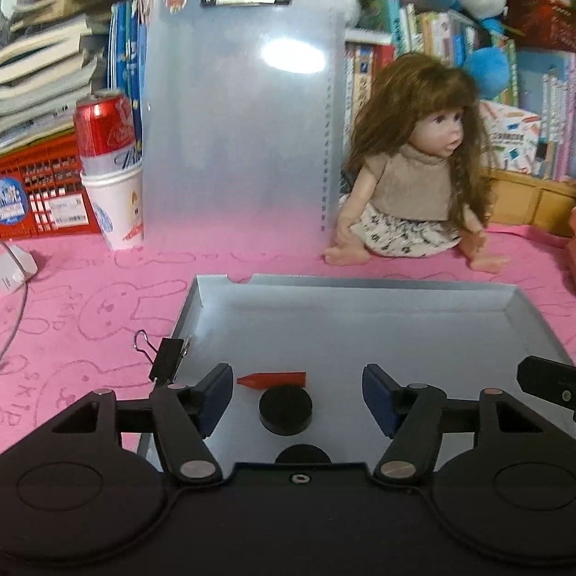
Q1. Dragging both straight at the camera, does the black disc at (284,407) reach it before the doll?
A1. yes

Q2. If the arm swaps the places of the black disc and the doll, which way does the doll travel in the image, right or left?
A2. left

Q3. If the image were flipped only top to bottom, which side of the doll would the black disc be on, right or left?
A3. left

Q4. If the robot collected items in top-down order as shown in the photo, which of the doll or the black disc would be collected earlier?
A4. the doll

